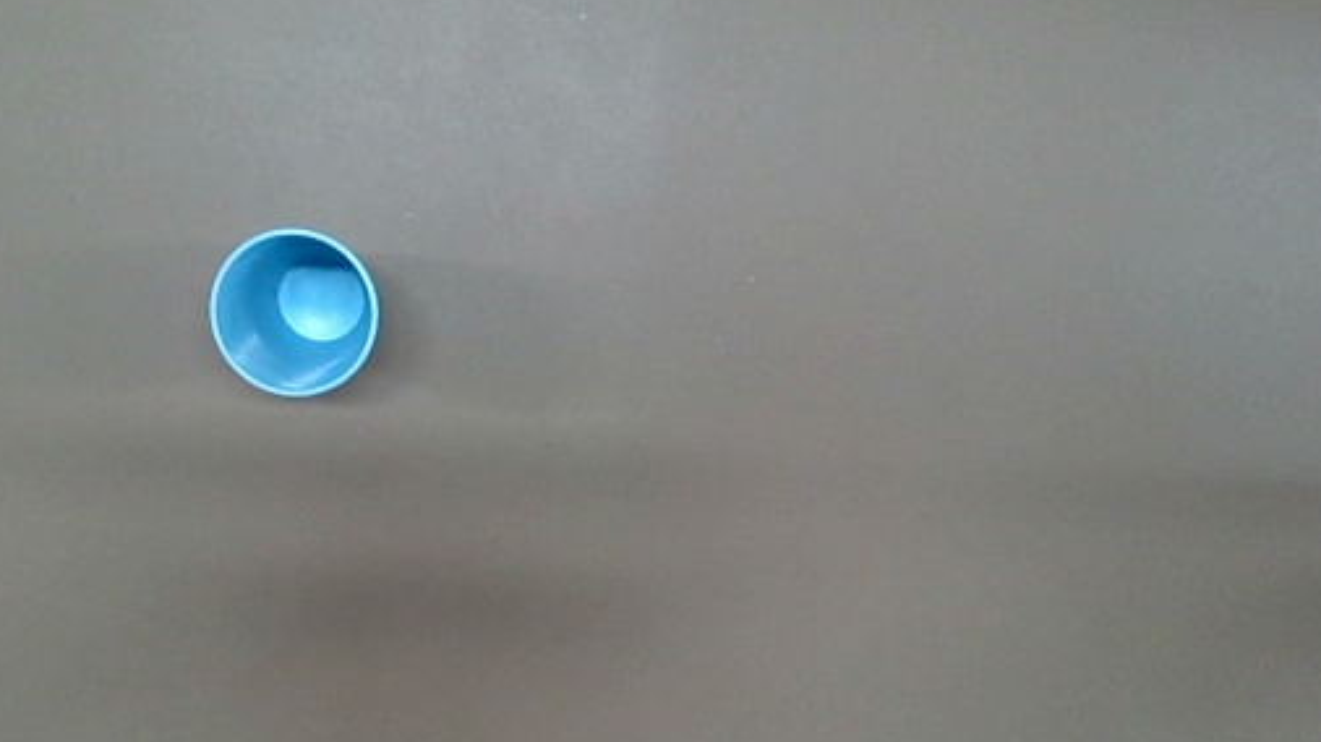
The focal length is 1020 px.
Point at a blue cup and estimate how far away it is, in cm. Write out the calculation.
Location: (296, 301)
Endpoints: (295, 228), (295, 395)
Apparent size = 395 - 228 = 167 px
Actual size: about 8.9 cm
Depth = focal length * actual size / apparent size = 1020 * 8.9 / 167 = 54.4 cm
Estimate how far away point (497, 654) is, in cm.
63.1
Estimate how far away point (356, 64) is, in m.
0.55
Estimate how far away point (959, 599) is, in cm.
64.7
